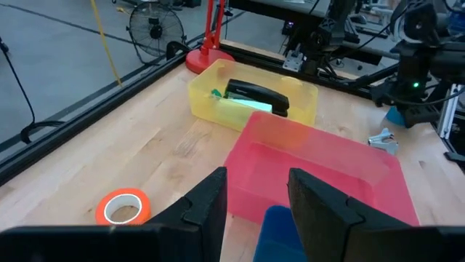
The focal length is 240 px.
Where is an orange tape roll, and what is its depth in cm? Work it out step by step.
Position in the image: (125, 196)
Edges: (97, 206), (150, 206)
Apparent span = 150 − 97 = 53 px
Physical span ≈ 6.1 cm
Distance from the camera = focal length × physical span / apparent span = 240 × 6.1 / 53 = 27.6 cm
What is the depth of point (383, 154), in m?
0.395
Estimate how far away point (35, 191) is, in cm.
30.9
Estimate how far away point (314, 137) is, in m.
0.419
